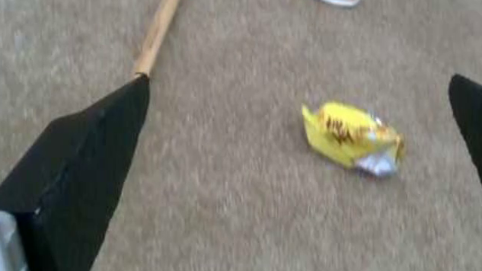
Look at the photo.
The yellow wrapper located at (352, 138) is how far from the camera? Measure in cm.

35.1 cm

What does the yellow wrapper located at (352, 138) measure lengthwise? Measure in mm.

100 mm

